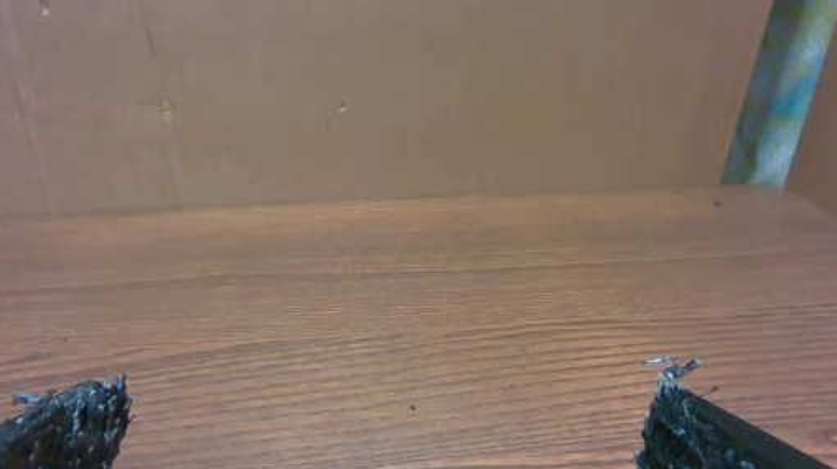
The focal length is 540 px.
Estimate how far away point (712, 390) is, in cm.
34.6
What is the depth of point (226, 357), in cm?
38.3
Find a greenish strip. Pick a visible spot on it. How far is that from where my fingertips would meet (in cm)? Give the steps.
Where the fingertips would meet: pixel (387, 410), depth ≈ 9.5 cm
Greenish strip: pixel (794, 35), depth ≈ 60.5 cm
Forward = object depth - fingertip depth = 60.5 - 9.5 = 51.0 cm
Right of the fingertips ≈ 46.5 cm
Down from the fingertips ≈ -24.0 cm
Total distance = sqrt(forward^2 + right^2 + down^2) = sqrt(51.0^2 + 46.5^2 + (-24.0)^2) = 73.1 cm
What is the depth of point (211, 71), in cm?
56.7
